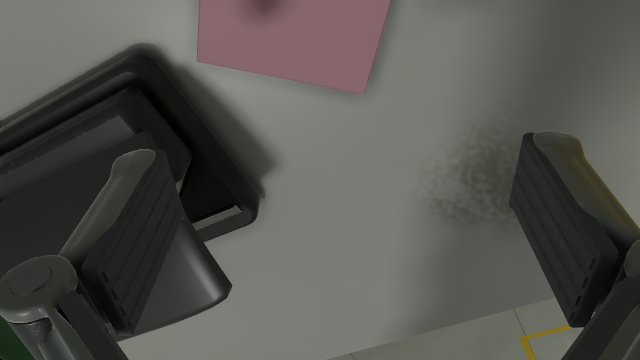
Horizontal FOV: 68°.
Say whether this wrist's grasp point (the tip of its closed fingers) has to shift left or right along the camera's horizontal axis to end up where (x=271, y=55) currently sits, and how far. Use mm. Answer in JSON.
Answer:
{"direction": "left", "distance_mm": 27}

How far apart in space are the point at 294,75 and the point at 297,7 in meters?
0.030

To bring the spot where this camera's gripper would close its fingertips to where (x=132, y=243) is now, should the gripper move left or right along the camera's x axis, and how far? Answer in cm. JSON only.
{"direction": "left", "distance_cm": 5.0}

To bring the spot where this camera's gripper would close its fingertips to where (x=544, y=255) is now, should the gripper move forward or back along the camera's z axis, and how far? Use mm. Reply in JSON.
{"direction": "back", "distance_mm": 21}

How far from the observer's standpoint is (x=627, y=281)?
8.5cm

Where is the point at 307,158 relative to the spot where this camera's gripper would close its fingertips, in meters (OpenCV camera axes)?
(-0.013, -0.010, 0.115)

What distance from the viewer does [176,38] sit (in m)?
0.213

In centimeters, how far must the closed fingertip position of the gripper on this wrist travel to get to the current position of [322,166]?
11.8

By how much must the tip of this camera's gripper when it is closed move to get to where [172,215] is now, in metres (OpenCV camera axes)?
(-0.048, 0.012, 0.000)

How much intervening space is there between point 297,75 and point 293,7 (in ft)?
0.098

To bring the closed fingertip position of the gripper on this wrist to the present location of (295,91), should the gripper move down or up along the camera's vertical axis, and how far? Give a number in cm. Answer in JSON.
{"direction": "up", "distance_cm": 4.1}

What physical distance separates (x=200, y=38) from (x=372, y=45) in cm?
7.3

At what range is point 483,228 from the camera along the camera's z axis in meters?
0.278

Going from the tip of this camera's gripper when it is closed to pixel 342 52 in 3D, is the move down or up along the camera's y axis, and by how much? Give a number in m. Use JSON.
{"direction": "up", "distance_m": 0.053}

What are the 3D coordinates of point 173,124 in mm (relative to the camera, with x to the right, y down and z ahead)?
(-68, -26, 222)

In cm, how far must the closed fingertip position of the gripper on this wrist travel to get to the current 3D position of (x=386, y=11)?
9.1

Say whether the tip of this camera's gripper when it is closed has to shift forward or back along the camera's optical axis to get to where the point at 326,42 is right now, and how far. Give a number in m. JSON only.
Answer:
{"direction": "forward", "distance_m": 0.066}

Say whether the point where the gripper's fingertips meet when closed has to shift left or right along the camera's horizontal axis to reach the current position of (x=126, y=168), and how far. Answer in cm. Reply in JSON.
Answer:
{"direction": "left", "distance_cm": 5.6}

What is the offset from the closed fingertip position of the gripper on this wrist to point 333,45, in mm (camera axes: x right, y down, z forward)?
(0, -56, 67)

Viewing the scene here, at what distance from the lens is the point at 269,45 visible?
20.4 cm
